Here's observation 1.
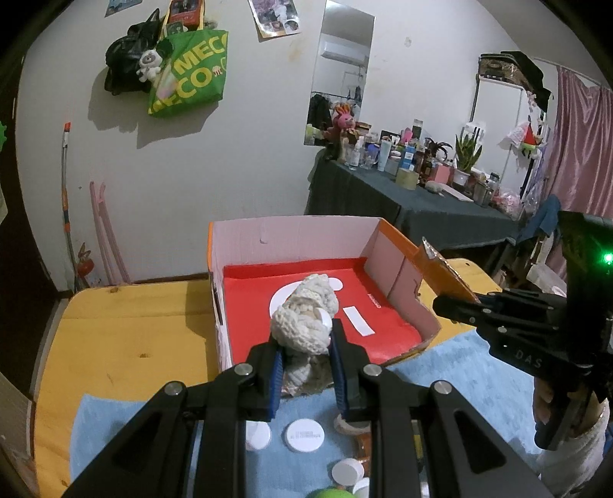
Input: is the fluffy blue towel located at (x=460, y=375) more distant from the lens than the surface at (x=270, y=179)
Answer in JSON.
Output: {"estimate": false}
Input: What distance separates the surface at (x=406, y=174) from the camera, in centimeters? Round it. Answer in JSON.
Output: {"estimate_cm": 86}
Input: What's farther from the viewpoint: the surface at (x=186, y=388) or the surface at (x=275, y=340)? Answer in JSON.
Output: {"estimate": "surface at (x=275, y=340)"}
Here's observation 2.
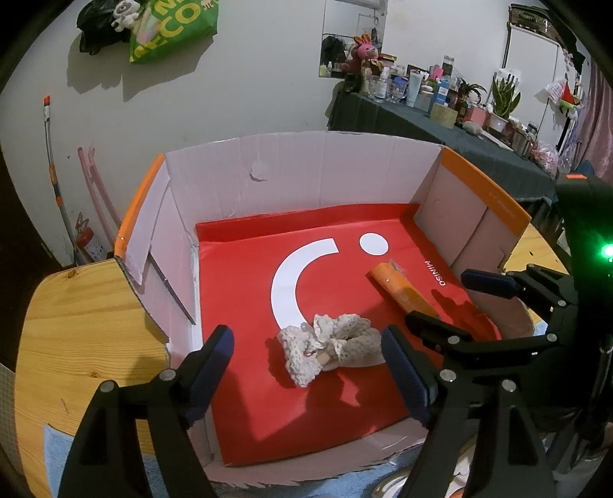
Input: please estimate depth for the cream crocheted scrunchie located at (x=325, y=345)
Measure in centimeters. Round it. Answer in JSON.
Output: {"estimate_cm": 15}
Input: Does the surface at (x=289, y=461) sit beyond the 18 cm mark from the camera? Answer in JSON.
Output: {"estimate": false}
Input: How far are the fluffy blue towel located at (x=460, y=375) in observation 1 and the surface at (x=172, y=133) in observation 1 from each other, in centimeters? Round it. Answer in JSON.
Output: {"estimate_cm": 126}
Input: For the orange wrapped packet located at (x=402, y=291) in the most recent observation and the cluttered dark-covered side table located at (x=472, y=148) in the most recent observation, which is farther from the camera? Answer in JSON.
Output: {"estimate": "cluttered dark-covered side table"}
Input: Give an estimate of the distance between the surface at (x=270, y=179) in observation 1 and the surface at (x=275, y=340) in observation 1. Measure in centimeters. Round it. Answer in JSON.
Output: {"estimate_cm": 117}
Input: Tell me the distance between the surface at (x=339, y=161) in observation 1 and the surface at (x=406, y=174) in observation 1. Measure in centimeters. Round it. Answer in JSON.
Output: {"estimate_cm": 34}
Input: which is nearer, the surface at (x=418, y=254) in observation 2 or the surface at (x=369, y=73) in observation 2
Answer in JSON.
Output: {"estimate": "surface at (x=418, y=254) in observation 2"}
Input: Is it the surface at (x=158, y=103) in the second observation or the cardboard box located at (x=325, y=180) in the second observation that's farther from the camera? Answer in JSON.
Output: {"estimate": "surface at (x=158, y=103) in the second observation"}
